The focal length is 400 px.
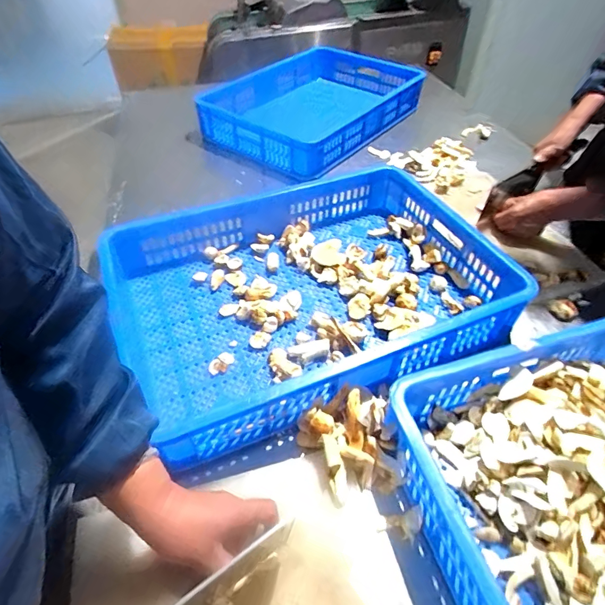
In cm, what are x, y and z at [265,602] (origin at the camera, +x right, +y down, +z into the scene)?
(-3.7, 30.0, 40.4)

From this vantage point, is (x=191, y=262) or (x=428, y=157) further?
(x=428, y=157)

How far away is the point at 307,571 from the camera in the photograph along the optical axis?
1.382 ft

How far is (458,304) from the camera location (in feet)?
2.281

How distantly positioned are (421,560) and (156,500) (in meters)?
0.303

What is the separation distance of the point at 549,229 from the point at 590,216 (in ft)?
0.232

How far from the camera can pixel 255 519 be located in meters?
0.410

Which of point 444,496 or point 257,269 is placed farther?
point 257,269

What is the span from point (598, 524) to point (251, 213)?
69.4 centimetres

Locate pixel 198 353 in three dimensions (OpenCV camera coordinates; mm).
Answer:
(-163, 79, 629)

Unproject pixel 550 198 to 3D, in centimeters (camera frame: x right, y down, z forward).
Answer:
(47.8, -20.0, 77.7)

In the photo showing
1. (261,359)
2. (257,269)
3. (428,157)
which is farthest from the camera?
(428,157)

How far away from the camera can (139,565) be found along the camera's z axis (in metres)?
0.429

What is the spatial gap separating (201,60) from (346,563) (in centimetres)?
263.1

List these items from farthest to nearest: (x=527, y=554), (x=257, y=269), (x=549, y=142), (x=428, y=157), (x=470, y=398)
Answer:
(x=428, y=157), (x=549, y=142), (x=257, y=269), (x=470, y=398), (x=527, y=554)

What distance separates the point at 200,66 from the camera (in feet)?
7.770

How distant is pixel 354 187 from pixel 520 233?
36.2cm

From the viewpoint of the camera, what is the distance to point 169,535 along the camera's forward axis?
350 millimetres

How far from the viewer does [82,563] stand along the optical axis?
42.0 cm

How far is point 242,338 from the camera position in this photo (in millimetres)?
646

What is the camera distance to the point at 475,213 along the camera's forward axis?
0.918m

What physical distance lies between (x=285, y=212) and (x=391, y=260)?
23.0 centimetres

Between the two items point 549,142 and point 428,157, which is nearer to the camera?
point 549,142
